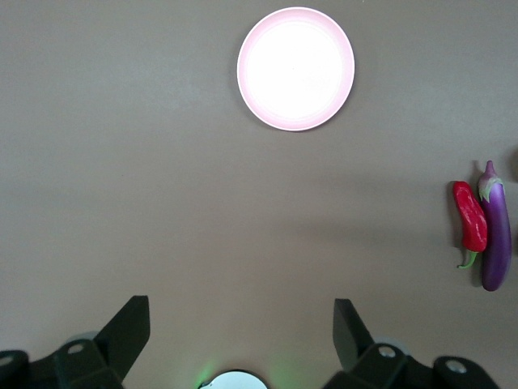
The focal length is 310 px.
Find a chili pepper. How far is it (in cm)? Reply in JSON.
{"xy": [472, 214], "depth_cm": 56.1}
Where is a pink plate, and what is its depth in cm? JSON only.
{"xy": [295, 62], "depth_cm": 54.3}
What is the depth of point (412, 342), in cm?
65.7
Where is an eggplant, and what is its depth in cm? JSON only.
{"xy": [497, 255], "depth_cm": 56.8}
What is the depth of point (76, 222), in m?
0.638
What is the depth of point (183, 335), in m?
0.682
